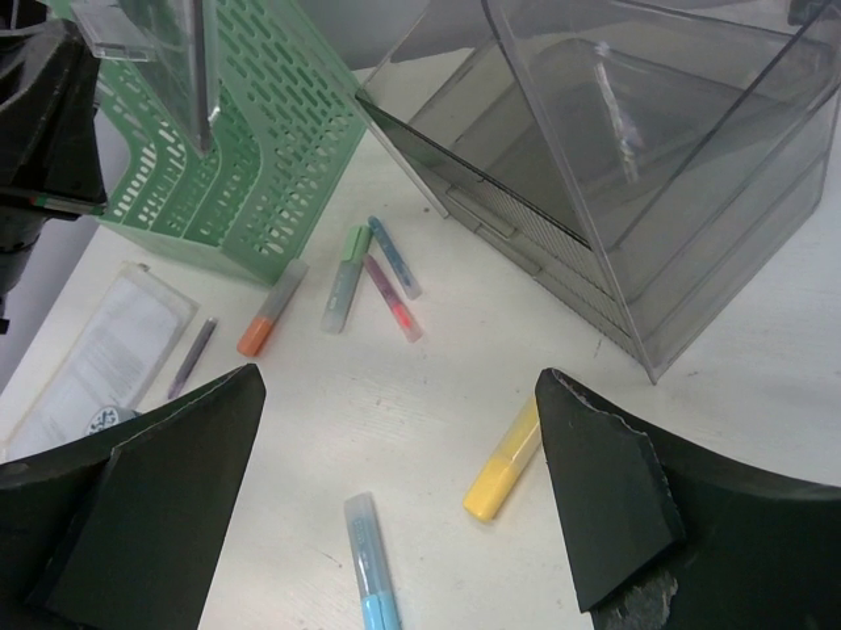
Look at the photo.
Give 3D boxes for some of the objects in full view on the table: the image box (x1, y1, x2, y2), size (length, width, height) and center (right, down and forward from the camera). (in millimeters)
1. green marker: [322, 226, 372, 333], [114, 21, 15], [-73, -37, 519] mm

